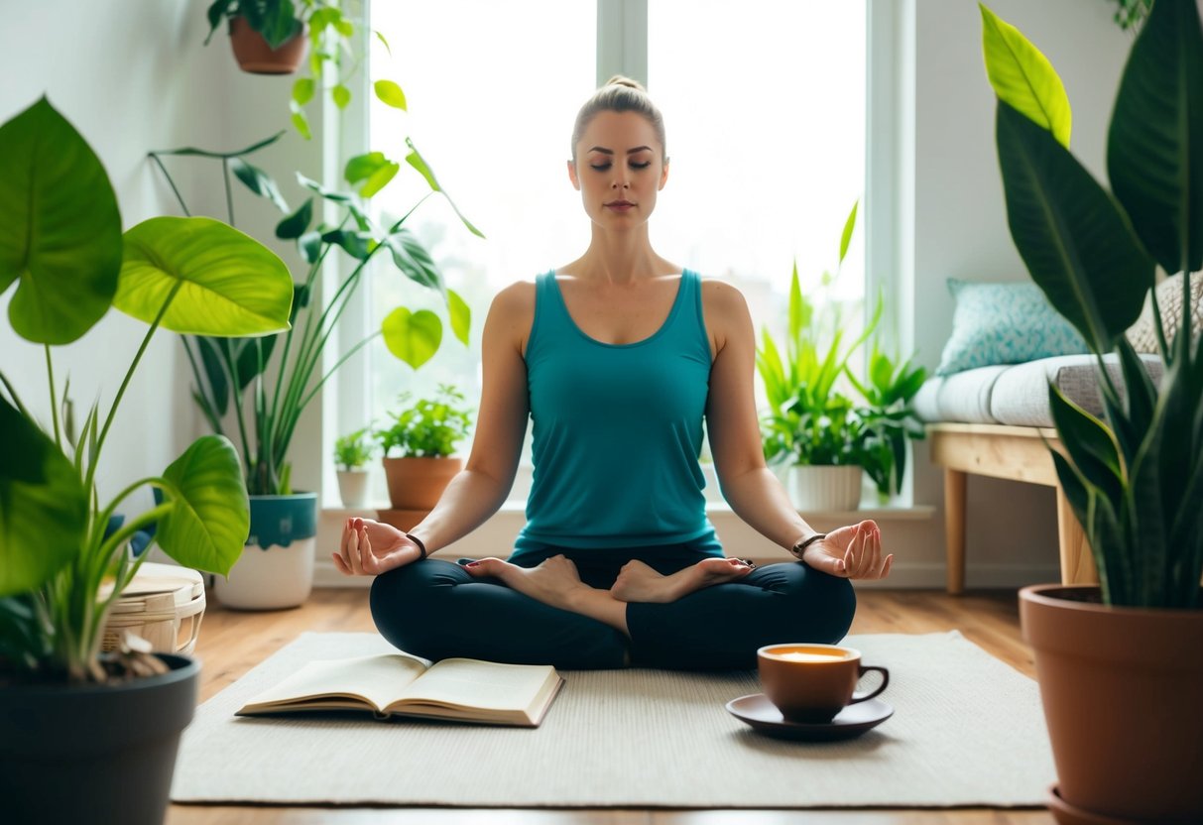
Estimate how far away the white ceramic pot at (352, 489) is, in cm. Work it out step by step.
Opposite edges: (352, 468), (352, 510)
Real span ≈ 12.1 cm
Span in pixels = 510 - 468 = 42 px
Focal length ≈ 1120 px
Distance from the camera = focal length · real span / span in pixels = 1120 · 12.1 / 42 = 322.7 cm
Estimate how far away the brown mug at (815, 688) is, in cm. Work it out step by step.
Opposite edges: (758, 678), (889, 678)
Real span ≈ 16.9 cm
Span in pixels = 889 - 758 = 131 px
Distance from the camera = focal length · real span / span in pixels = 1120 · 16.9 / 131 = 144.5 cm
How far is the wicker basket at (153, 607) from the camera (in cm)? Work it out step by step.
Opposite edges: (109, 608), (205, 607)
Real span ≈ 15.1 cm
Span in pixels = √((205 - 109)² + (608 - 607)²) = 96 px
Distance from the camera = focal length · real span / span in pixels = 1120 · 15.1 / 96 = 176.2 cm
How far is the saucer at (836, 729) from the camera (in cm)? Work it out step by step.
Opposite edges: (725, 706), (893, 714)
Real span ≈ 22.2 cm
Span in pixels = √((893 - 725)² + (714 - 706)²) = 168 px
Distance from the camera = focal length · real span / span in pixels = 1120 · 22.2 / 168 = 148.0 cm
